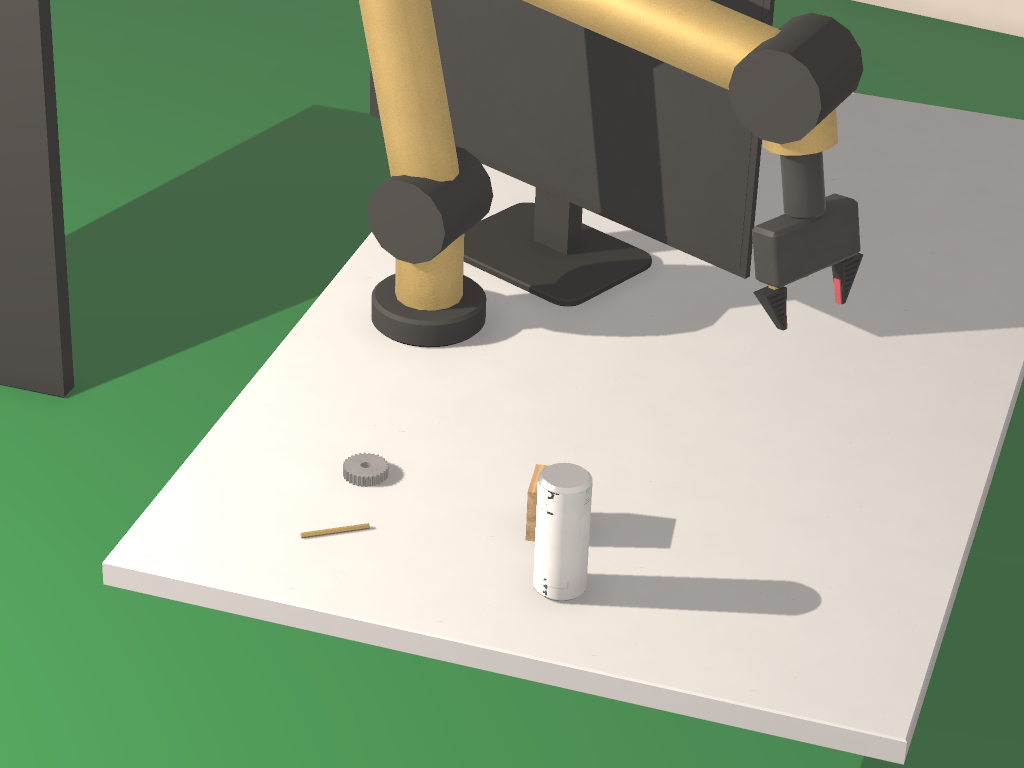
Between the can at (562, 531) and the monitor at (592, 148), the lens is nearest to the can.
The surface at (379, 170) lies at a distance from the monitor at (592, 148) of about 1.75 m.
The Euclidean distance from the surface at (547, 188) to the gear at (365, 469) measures 0.55 m.
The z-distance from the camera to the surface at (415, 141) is 2.89 m.
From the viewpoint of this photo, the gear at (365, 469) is 2.75 m away.
